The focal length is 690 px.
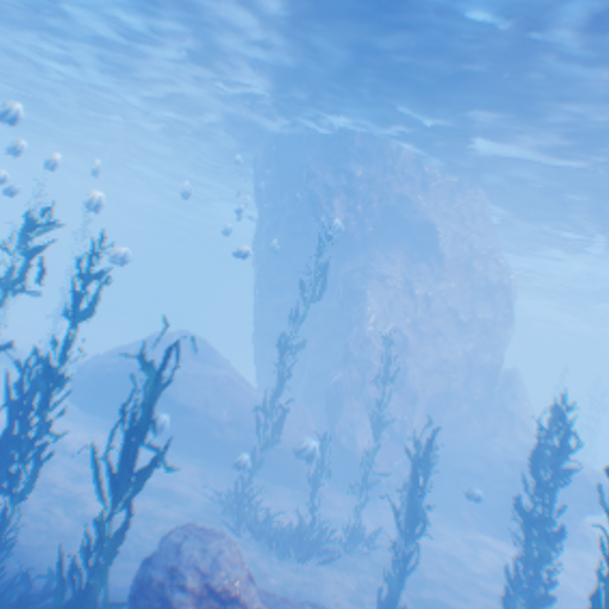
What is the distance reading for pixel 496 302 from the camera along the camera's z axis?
28.1m

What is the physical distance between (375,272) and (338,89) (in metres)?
6.82

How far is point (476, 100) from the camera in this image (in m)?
19.4

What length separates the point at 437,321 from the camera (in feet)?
86.4

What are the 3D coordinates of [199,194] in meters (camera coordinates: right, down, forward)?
(-7.81, -8.47, 51.35)

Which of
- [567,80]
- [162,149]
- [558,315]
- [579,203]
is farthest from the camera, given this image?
[558,315]

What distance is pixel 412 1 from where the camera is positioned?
14912 mm

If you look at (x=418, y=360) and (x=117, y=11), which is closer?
(x=117, y=11)

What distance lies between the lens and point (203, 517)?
57.2 ft

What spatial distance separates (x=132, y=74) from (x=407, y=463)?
18.0 metres

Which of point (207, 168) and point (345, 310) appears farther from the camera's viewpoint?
point (207, 168)

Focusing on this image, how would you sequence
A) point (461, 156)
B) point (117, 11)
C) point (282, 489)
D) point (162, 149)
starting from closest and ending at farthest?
point (117, 11) → point (282, 489) → point (461, 156) → point (162, 149)

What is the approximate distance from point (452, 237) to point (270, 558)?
49.2 feet

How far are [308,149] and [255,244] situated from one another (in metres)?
5.79

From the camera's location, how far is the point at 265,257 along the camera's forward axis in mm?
30775

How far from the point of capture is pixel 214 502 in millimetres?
18978

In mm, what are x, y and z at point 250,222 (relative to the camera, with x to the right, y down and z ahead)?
(-4491, -7280, 58688)

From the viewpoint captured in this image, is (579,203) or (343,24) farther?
(579,203)

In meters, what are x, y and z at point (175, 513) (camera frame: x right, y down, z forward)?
(-3.03, 4.85, 17.12)

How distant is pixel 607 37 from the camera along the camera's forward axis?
46.4 feet

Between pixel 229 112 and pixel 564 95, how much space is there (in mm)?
14530

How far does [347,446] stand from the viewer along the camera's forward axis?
23.7m

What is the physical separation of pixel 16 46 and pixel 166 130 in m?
8.50
